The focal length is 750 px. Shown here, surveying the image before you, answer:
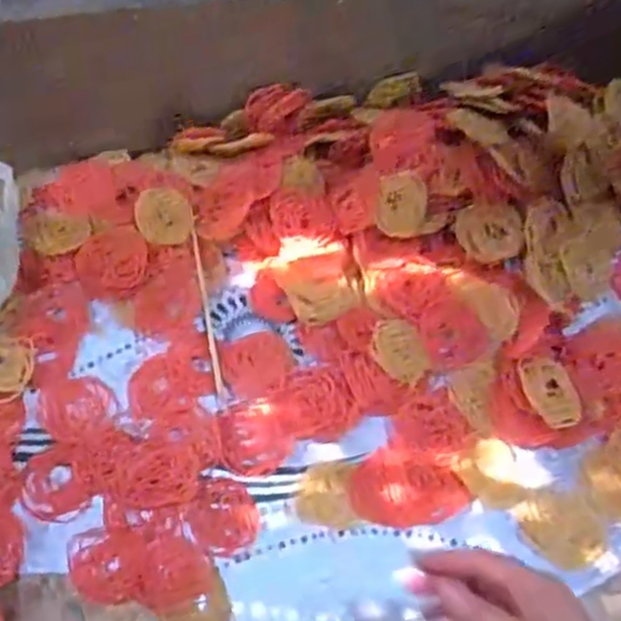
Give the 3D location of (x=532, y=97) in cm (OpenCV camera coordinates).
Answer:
(21.4, -21.0, 78.2)

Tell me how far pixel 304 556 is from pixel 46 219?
39.2 cm

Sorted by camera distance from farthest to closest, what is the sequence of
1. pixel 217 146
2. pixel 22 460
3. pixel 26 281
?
pixel 217 146 → pixel 26 281 → pixel 22 460

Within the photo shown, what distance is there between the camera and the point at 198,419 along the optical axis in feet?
2.125

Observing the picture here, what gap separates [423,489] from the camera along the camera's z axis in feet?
2.110

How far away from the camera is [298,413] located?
0.660 meters

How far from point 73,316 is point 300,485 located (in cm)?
25.6

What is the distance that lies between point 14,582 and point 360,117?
521mm

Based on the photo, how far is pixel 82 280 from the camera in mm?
688

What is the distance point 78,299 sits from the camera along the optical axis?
681mm

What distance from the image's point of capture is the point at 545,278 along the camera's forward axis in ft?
2.476

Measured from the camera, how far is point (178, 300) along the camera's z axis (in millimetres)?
699

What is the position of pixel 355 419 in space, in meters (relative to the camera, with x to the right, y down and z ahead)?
(0.036, 0.095, 0.664)

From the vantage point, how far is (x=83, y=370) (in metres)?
0.656

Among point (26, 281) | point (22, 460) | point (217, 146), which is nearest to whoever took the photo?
point (22, 460)

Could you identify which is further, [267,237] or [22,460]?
[267,237]

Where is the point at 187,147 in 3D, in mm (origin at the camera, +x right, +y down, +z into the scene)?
(-126, -165, 756)

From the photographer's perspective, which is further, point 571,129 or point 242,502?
point 571,129

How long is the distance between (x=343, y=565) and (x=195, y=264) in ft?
0.988

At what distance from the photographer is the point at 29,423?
0.621m

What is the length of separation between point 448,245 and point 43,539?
1.494 feet

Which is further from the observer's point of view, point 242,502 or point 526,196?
point 526,196

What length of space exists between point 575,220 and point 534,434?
9.18 inches
